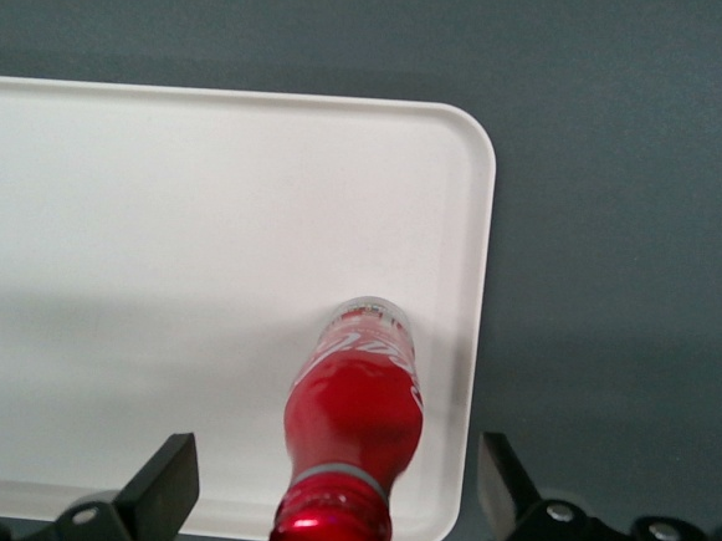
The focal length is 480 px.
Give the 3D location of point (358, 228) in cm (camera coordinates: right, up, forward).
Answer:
(-0.1, 2.4, 27.6)

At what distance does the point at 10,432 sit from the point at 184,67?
25.2 cm

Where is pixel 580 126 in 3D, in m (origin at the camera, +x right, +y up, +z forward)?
(0.123, 0.081, 0.266)

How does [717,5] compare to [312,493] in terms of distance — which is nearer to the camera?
[312,493]

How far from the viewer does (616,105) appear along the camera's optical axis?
26.4 centimetres

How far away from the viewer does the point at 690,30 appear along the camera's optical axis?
25.8 centimetres

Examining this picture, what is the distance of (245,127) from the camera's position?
271 millimetres

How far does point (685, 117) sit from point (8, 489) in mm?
470

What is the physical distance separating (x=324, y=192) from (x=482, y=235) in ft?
0.304

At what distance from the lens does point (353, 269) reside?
0.918ft

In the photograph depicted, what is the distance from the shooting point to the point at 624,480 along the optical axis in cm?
29.1

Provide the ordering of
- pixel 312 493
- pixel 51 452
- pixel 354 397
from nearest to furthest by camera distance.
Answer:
pixel 312 493 → pixel 354 397 → pixel 51 452

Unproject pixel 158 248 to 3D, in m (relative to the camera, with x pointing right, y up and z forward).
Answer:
(-0.119, 0.013, 0.282)

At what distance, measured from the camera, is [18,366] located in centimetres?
29.5

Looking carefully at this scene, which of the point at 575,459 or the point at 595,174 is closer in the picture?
the point at 595,174

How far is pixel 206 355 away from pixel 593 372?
233 millimetres

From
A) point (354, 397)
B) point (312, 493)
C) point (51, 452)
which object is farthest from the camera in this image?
point (51, 452)

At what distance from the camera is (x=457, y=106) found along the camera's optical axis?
268 millimetres

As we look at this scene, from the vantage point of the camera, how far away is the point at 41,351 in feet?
0.962

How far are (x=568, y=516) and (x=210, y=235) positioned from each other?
0.780 ft

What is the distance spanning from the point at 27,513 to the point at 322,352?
263mm

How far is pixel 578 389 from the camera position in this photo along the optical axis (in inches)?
11.23
